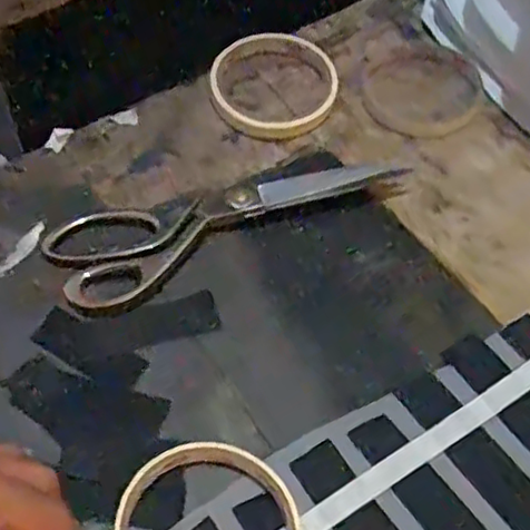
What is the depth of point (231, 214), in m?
0.433
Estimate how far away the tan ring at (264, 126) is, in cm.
49.5
